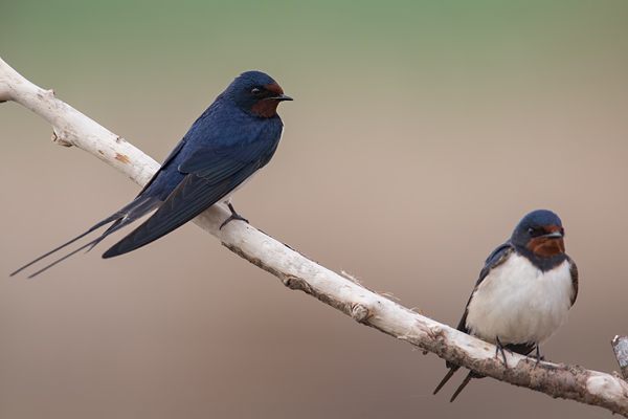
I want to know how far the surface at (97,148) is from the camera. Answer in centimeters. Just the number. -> 43.1
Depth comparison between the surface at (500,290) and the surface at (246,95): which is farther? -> surface at (246,95)
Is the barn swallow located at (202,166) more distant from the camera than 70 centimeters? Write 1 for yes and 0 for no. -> 0
